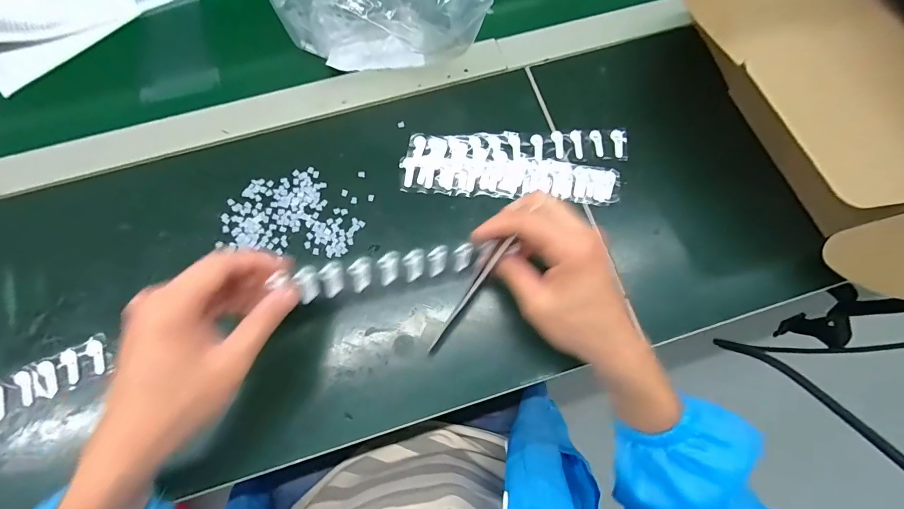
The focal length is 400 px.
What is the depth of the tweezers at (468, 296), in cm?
31.1
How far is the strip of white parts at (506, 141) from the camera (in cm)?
38.5
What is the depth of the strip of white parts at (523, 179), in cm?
37.5
